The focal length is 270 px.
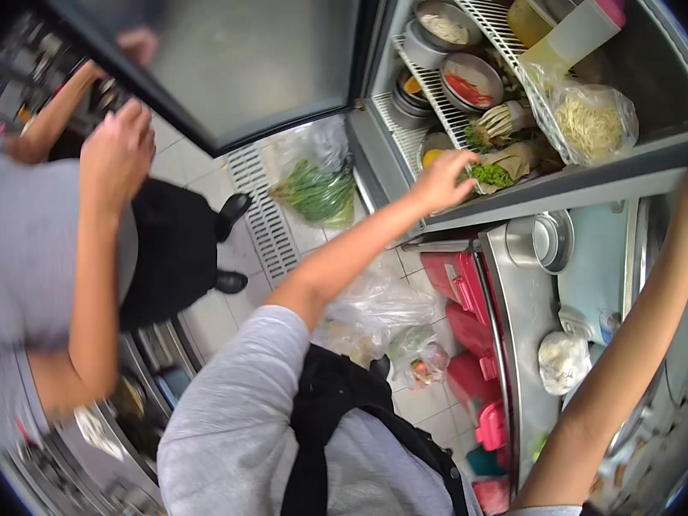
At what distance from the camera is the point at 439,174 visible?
36.5cm

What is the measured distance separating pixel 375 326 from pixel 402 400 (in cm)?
51.7

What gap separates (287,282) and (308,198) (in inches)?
30.66

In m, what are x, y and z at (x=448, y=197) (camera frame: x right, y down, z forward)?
(0.161, -0.093, 0.377)

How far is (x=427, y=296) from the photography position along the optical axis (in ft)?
3.73

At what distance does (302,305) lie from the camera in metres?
0.32

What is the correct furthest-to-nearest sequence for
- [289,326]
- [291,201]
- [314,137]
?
[291,201]
[314,137]
[289,326]

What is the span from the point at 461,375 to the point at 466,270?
2.195 ft

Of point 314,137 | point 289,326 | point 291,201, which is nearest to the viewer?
point 289,326

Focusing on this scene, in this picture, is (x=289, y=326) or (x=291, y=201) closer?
(x=289, y=326)

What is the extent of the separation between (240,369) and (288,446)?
74 mm

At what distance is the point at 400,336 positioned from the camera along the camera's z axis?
124.3cm

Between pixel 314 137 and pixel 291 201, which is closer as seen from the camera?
pixel 314 137

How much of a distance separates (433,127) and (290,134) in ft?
2.21

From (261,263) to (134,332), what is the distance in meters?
0.71

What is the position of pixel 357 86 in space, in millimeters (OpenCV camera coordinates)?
(39, -542, 712)

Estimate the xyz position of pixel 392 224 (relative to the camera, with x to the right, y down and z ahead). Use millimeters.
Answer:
(69, -47, 368)

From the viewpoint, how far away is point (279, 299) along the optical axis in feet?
1.03

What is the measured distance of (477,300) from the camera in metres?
0.75

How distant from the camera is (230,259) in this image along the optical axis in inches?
49.42

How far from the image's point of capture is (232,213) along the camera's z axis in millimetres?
1212

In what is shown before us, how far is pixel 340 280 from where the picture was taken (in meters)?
0.35
